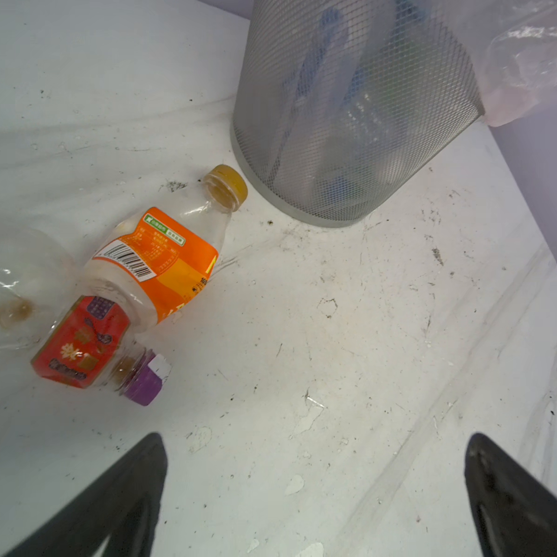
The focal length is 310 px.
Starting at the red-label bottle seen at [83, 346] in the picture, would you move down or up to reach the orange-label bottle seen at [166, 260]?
up
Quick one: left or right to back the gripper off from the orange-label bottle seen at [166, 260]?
right
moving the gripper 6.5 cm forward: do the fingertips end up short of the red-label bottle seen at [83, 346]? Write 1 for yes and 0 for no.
1
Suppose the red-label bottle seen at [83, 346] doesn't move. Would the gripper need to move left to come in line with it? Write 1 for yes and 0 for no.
1
